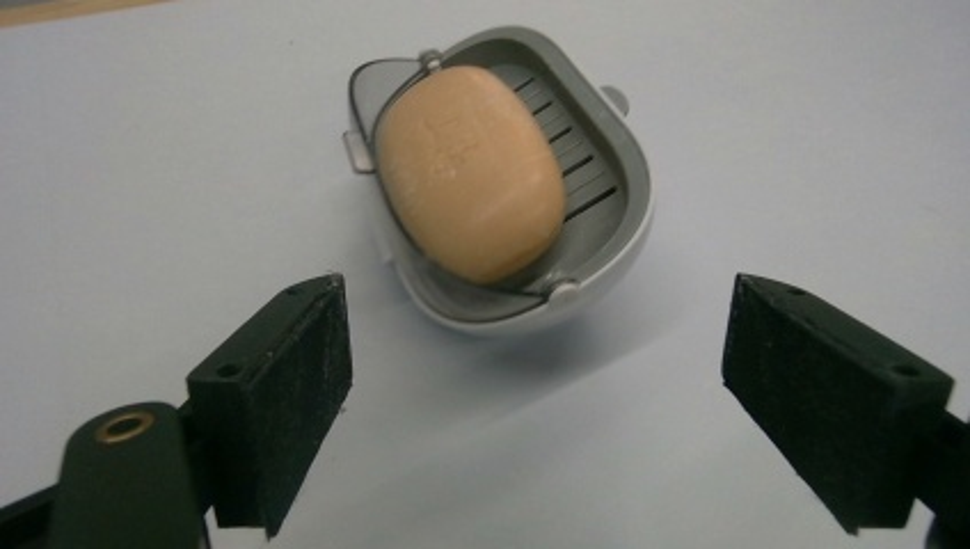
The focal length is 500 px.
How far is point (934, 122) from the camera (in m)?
0.270
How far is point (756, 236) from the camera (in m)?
0.218
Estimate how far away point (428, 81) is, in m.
0.176
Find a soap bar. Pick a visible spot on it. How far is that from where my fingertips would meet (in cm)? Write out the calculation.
Where the fingertips would meet: pixel (527, 307), depth ≈ 11.4 cm
Soap bar: pixel (470, 172), depth ≈ 15.6 cm
Ahead = object depth − fingertip depth = 15.6 − 11.4 = 4.2 cm
Right of the fingertips ≈ -1.4 cm
Down from the fingertips ≈ -4.0 cm
Straight-line distance = √(ahead² + right² + down²) = √(4.2² + (-1.4)² + (-4.0)²) = 6.0 cm
